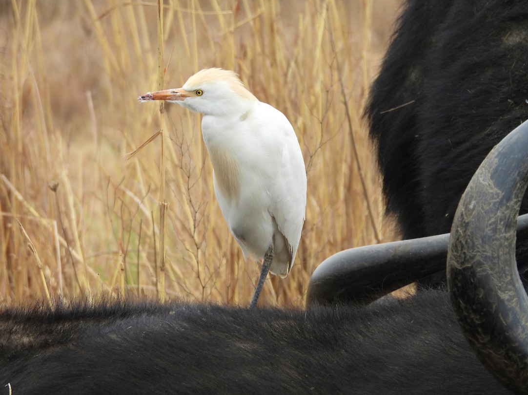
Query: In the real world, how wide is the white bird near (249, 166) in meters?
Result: Approx. 0.12 m.
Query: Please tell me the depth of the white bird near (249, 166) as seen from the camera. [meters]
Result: Approx. 1.40 m.
